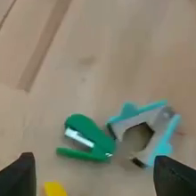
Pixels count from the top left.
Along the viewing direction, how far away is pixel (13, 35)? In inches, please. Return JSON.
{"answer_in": 10.5}
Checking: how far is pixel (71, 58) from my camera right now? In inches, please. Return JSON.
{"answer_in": 10.6}
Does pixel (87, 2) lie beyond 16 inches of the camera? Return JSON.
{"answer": false}
